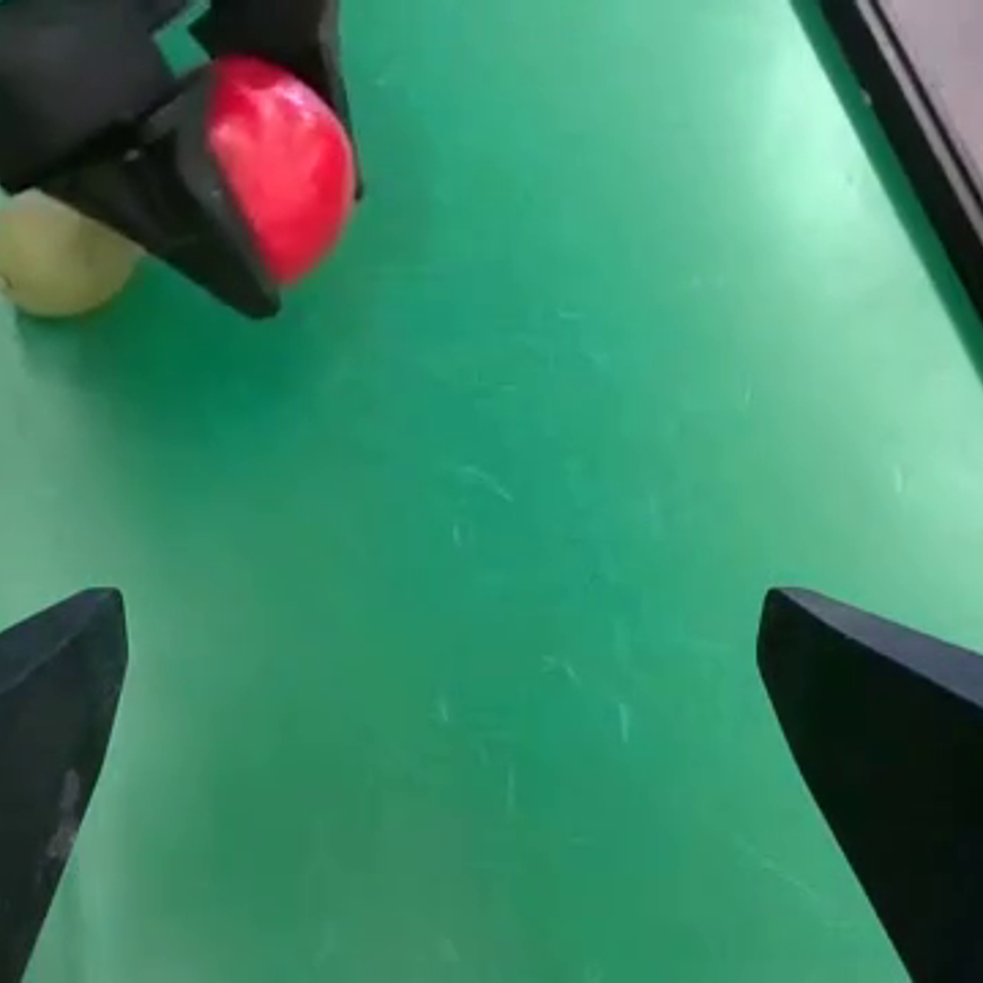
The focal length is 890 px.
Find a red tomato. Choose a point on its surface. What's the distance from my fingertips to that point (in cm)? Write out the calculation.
Where the fingertips would meet: pixel (470, 643), depth ≈ 10.9 cm
Red tomato: pixel (279, 137), depth ≈ 24.9 cm
Ahead = object depth − fingertip depth = 24.9 − 10.9 = 14.0 cm
Right of the fingertips ≈ -4.0 cm
Down from the fingertips ≈ -11.8 cm
Total distance = √(ahead² + right² + down²) = √(14.0² + (-4.0)² + (-11.8)²) = 18.7 cm
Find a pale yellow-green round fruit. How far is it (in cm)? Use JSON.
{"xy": [61, 263], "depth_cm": 30.7}
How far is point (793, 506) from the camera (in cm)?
37.2
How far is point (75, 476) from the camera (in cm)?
32.7
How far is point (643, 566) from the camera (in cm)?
35.2
